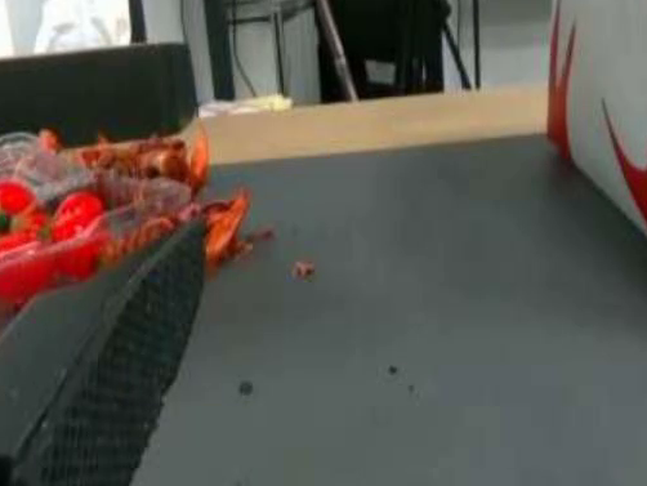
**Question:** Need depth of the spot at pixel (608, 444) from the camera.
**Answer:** 20.4 cm

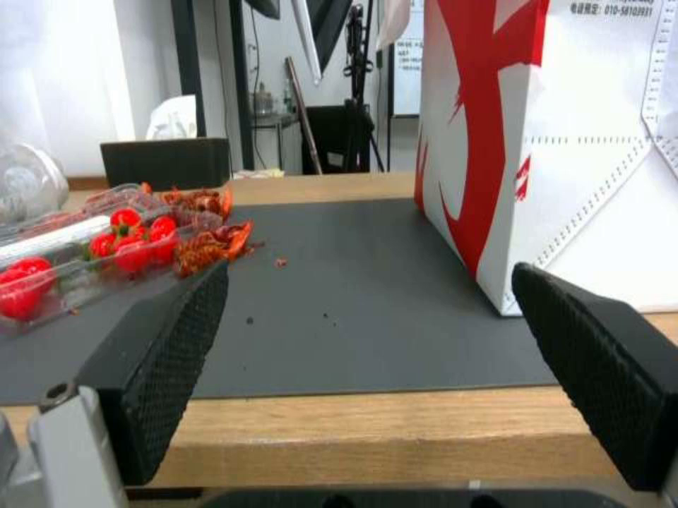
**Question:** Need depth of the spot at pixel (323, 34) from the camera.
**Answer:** 128.8 cm

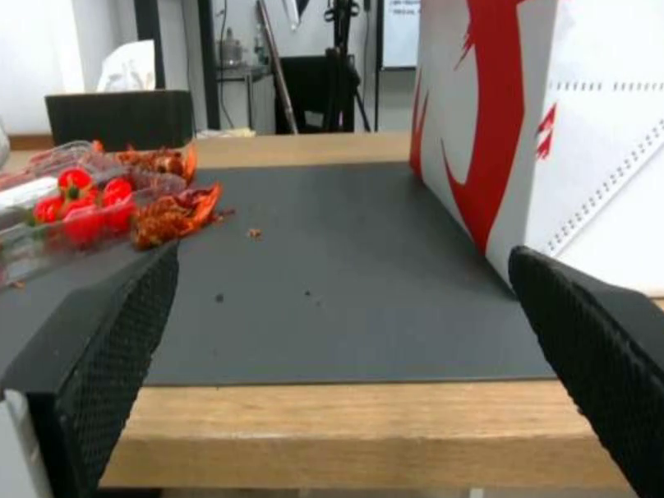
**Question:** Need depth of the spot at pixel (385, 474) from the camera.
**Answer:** 18.6 cm

